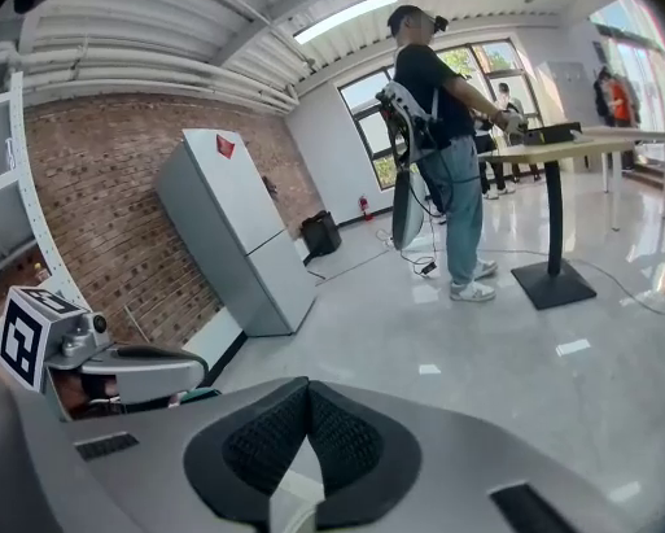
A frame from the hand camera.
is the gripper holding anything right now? no, it doesn't look like there's anything between its jaws.
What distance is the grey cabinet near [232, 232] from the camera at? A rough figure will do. 1.0 m
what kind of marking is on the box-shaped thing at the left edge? it has bold black and white square patterns, like a printed marker tag.
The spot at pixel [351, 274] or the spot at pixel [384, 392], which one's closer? the spot at pixel [384, 392]
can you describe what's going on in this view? it's a bright indoor room with a shiny floor, a brick wall and a tall pale fridge-like unit. someone in a dark cap and headgear stands at a table wearing a backpack-like device with cables, and a few other people are in the background. the dark jaws of a gripper show at the bottom.
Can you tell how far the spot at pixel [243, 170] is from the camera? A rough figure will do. 1.2 m
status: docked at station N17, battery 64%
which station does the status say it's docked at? station N17
